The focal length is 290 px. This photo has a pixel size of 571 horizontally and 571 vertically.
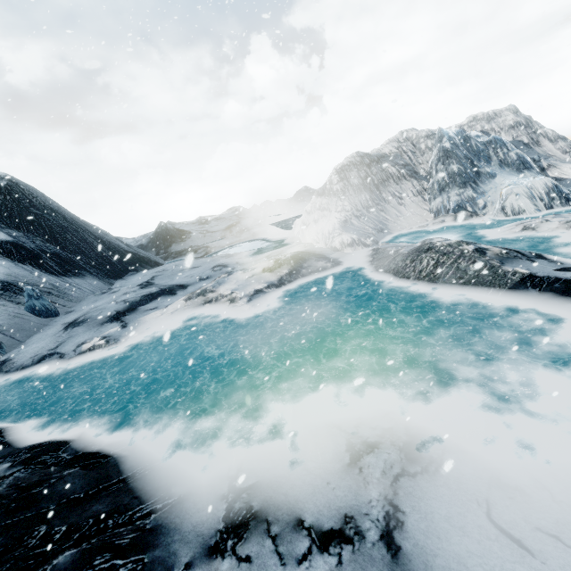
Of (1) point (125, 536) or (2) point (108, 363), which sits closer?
(1) point (125, 536)

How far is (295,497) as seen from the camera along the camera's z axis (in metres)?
3.98

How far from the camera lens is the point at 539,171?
17.1 metres

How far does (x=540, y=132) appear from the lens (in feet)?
67.5

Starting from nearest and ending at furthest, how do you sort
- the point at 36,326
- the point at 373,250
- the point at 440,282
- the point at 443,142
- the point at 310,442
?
the point at 310,442 < the point at 440,282 < the point at 373,250 < the point at 36,326 < the point at 443,142

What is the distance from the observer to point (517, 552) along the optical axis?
2949 mm

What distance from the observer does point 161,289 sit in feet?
52.5

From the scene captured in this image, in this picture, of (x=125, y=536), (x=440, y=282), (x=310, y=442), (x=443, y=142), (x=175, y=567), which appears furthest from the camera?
(x=443, y=142)

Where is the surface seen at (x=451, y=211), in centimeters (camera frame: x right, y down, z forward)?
(962, -433, 1659)

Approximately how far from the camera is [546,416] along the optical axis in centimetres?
443

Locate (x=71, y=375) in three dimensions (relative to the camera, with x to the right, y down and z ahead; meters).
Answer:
(-7.59, 3.18, 10.14)

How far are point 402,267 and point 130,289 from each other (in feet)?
52.5

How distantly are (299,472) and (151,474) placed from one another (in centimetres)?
268

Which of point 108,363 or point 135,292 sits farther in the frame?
point 135,292

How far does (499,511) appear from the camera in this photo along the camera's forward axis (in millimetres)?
3338

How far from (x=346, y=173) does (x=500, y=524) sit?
1931 centimetres

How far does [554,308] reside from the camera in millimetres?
6594

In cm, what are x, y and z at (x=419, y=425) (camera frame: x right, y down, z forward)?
(222, 230, 471)

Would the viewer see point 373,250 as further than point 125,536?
Yes

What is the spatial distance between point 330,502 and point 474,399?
124 inches

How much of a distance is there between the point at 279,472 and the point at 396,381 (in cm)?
295

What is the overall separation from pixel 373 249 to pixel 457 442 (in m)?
11.2

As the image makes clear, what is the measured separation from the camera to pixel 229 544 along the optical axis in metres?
3.54
